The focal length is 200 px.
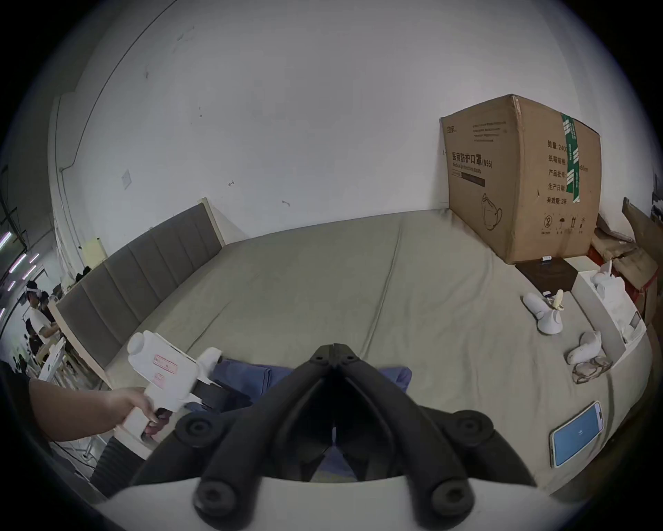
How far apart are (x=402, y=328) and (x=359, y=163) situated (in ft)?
2.812

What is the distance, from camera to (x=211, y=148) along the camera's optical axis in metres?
0.958

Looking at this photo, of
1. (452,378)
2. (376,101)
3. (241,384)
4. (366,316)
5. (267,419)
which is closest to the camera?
(267,419)

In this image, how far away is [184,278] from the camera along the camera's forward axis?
93.4 cm

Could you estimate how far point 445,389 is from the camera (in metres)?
0.241

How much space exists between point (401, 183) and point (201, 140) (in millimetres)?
1285

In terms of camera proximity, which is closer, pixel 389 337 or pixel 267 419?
pixel 267 419

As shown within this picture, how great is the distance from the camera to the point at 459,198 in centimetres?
77.6

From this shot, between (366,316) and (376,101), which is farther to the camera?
(376,101)

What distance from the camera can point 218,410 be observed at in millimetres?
195

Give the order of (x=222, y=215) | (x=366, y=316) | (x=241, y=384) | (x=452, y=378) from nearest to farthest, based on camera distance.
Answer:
(x=452, y=378), (x=241, y=384), (x=366, y=316), (x=222, y=215)

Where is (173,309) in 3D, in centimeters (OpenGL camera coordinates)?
(-68.9, -18.9, -66.1)

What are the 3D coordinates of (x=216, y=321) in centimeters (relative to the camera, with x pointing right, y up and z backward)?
(-36.2, -17.4, -53.4)

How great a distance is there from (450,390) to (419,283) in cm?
29.3

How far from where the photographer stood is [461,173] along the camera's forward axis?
0.686 meters

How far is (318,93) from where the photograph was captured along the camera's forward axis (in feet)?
2.437

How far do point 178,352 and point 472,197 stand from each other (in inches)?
38.79

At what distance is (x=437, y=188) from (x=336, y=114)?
65.6 centimetres

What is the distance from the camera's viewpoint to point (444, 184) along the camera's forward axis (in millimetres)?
890

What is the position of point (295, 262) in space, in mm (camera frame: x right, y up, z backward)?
(-139, 14, -757)

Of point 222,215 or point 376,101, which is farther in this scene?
point 222,215

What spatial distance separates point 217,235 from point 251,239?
0.282 meters

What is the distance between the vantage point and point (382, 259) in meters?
0.624
